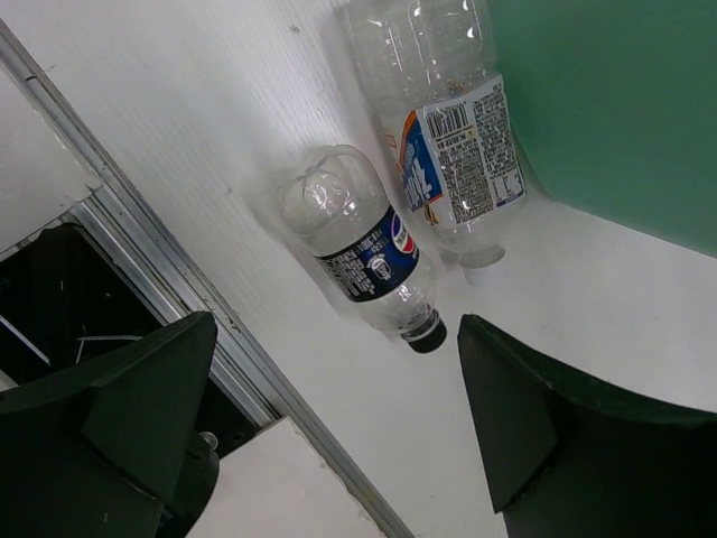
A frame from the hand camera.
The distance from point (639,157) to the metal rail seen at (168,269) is 27 cm.
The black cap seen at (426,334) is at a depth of 31 cm.
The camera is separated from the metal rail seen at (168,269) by 29 cm.
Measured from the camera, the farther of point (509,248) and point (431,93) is point (509,248).
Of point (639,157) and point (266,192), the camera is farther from point (266,192).
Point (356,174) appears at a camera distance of 25 cm.
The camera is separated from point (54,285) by 27 cm.
